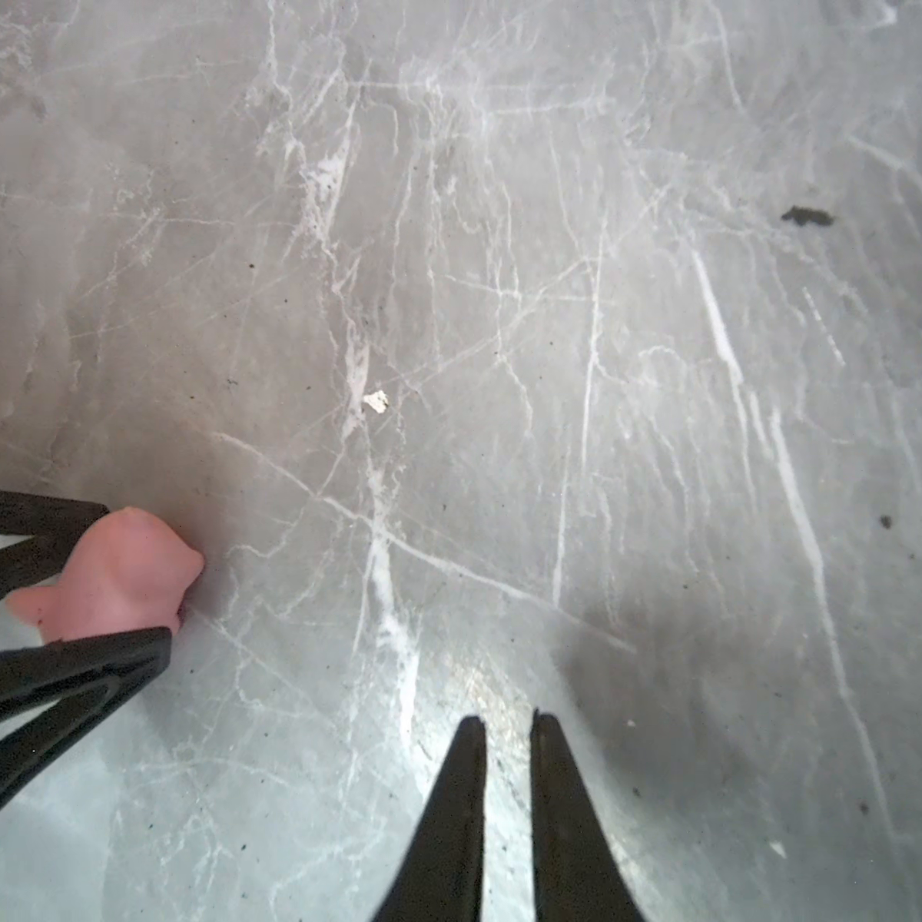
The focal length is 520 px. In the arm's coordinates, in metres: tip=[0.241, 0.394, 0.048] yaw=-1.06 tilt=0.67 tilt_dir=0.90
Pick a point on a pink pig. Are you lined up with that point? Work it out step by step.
Pink pig: at (131, 571)
Where the gripper would land, going straight down: (540, 687)
Offset right in the picture ≈ -0.108 m
Offset up in the picture ≈ 0.025 m
Picture right, in the arm's axes = (cos(yaw), sin(yaw)) = (cos(-1.06), sin(-1.06)) = (0.489, -0.872)
Picture up, in the arm's axes = (-sin(yaw), cos(yaw)) = (0.872, 0.489)
Move = offset right × picture right + offset up × picture up = -0.108 × (0.489, -0.872) + 0.025 × (0.872, 0.489) = (-0.031, 0.106) m
Target = tip + move = (0.241, 0.394) + (-0.031, 0.106) = (0.210, 0.500) m
Length of the move = √((-0.031)² + 0.106²) = 0.110 m
Lined up (within 0.02 m)? 0.110 ≥ 0.02, so no
